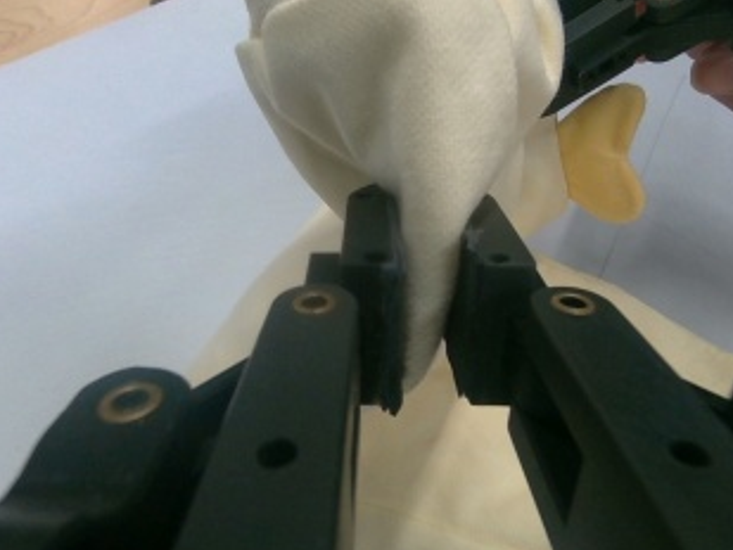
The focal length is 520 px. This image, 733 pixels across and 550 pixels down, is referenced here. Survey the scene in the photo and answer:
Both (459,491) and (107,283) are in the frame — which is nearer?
(459,491)

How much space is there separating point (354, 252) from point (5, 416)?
14.5cm

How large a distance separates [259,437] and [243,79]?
0.881 ft

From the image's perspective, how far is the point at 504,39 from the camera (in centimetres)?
8.8

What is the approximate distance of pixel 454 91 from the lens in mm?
88

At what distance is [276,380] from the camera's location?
65 mm

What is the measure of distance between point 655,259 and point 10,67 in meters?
0.34

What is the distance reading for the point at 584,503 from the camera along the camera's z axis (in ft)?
0.20

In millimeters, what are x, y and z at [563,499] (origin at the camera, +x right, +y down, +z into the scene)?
(28, 32, 71)

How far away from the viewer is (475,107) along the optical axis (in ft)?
0.29

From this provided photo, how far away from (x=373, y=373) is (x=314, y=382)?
27 millimetres

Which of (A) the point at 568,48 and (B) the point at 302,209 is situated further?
(B) the point at 302,209

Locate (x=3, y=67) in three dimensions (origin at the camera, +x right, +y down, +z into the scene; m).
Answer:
(-0.180, -0.103, 0.258)

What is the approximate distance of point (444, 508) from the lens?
6.21 inches

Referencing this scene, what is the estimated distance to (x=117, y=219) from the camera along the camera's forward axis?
21.9cm

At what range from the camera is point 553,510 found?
0.07m

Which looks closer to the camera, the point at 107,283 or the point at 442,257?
the point at 442,257

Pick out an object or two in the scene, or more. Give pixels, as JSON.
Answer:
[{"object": "yellow fabric", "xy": [411, 136]}]
